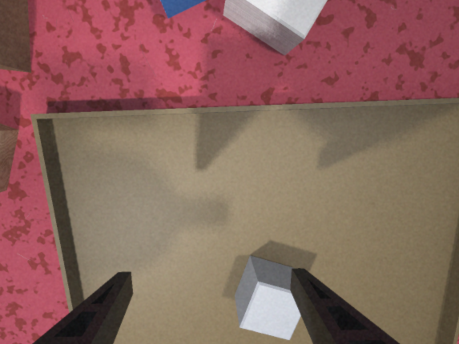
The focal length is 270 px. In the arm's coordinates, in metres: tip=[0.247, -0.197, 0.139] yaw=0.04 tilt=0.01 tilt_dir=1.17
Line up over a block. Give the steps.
Block: at (267, 299)
Spot straight below the gripper: (210, 212)
Offset right in the image ≈ 0.033 m
Offset up in the image ≈ -0.043 m
Image right, in the arm's axes = (cos(yaw), sin(yaw)) = (cos(0.04), sin(0.04)) = (0.999, 0.040)
Image up, in the arm's axes = (-sin(yaw), cos(yaw)) = (-0.040, 0.999)
Move = offset right × image right + offset up × image up = 0.033 × (0.999, 0.040) + (-0.043) × (-0.040, 0.999) = (0.035, -0.042) m
Goal = tip + move = (0.247, -0.197) + (0.035, -0.042) = (0.282, -0.239) m
Distance to move = √(0.035² + (-0.042)²) = 0.055 m
Already lined up (within 0.02 m)? 0.055 ≥ 0.02, so no
